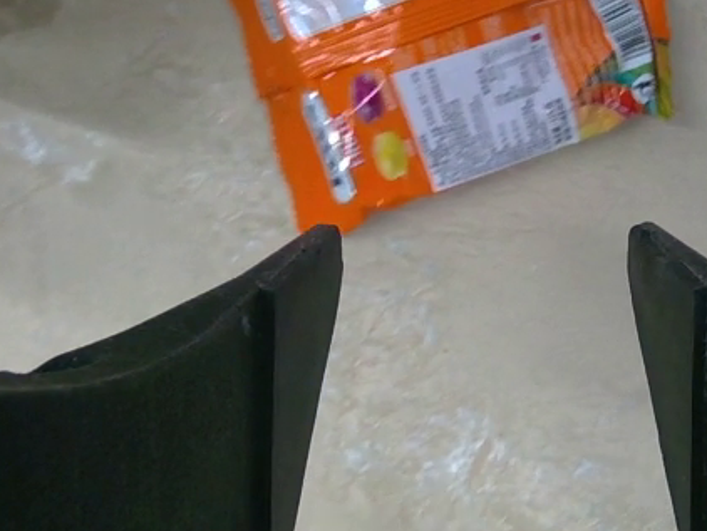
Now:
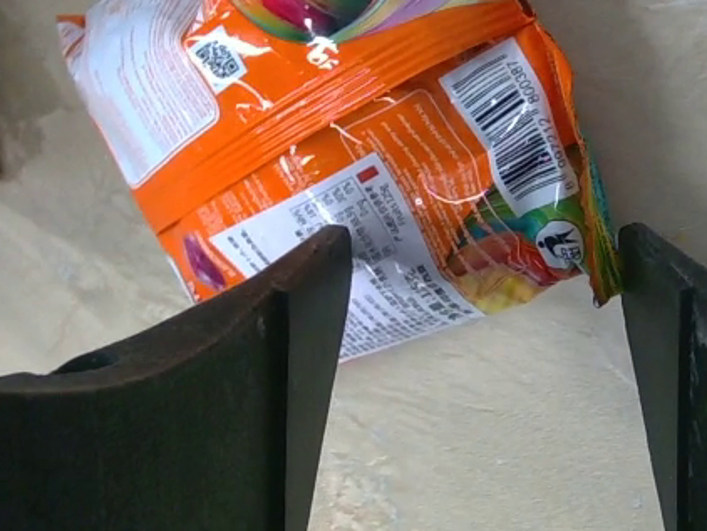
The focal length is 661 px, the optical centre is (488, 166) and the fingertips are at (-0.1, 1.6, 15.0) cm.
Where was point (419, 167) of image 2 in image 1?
[567, 37]
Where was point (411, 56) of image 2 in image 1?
out of view
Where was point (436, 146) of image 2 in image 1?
[581, 26]
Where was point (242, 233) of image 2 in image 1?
[428, 70]
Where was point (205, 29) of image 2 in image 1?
out of view
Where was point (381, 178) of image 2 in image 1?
[541, 41]
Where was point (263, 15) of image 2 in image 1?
out of view
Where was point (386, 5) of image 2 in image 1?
out of view
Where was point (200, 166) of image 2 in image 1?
[409, 17]
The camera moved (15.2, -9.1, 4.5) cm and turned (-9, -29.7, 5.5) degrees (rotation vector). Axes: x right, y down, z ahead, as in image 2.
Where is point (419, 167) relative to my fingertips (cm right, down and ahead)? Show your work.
Match in image 1: (567, 37)
Lens distortion: small
Corrected for the turn = (567, 37) rotated by (9, 29.7, -5.5) degrees = (970, -152)
Shift in x = 970 - 419 = 551 px
Pixels from centre = 970 - 488 = 482 px
Depth = (focal length * move right - pixels from centre * move ahead) / shift = (661 * 15.2 - 482 * 4.5) / 551 = (10047.2 - 2169) / 551 = 7878.2 / 551 = 14.3 cm
Right of the camera = (x - centre x) * depth / focal length = (419 - 488) * 14.3 / 661 = -1.5 cm
Down from the camera = (y - centre y) * depth / focal length = (167 - 166) * 14.3 / 661 = 0.0 cm
Offset = (right, down, depth) - fingertips = (-1.5, 0.0, 14.3) - (-0.1, 1.6, 15.0) = (-1.4, -1.6, -0.7) cm
Is that point where the fingertips would close? maybe
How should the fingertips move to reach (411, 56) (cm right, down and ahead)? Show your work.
Match in image 1: out of view, so can't triangulate
Depth by eye: about 13.3 cm
Right of the camera = (x - centre x) * depth / focal length = (411 - 488) * 13.3 / 661 = -1.5 cm
Down from the camera = (y - centre y) * depth / focal length = (56 - 166) * 13.3 / 661 = -2.2 cm
Offset = (right, down, depth) - fingertips = (-1.5, -2.2, 13.3) - (-0.1, 1.6, 15.0) = (-1.4, -3.8, -1.7) cm
Is that point where the fingertips would close? no
